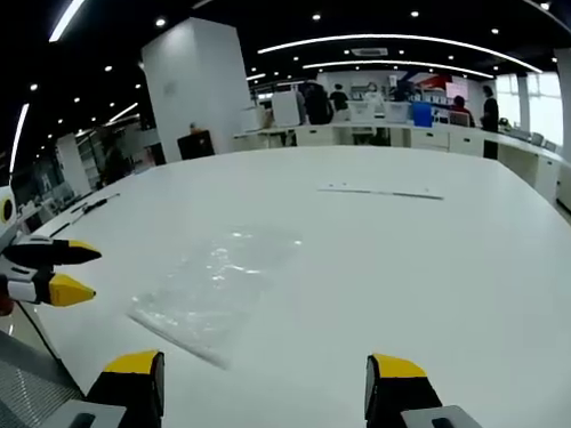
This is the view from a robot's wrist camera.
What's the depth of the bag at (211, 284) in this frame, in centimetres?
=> ~29.7 cm
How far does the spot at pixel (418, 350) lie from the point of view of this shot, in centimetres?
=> ~16.9 cm
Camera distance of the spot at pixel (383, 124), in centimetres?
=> ~207.4 cm
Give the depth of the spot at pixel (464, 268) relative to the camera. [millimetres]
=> ~252 mm
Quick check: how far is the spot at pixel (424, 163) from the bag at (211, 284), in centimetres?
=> ~75.9 cm
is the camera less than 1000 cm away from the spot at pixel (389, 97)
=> Yes
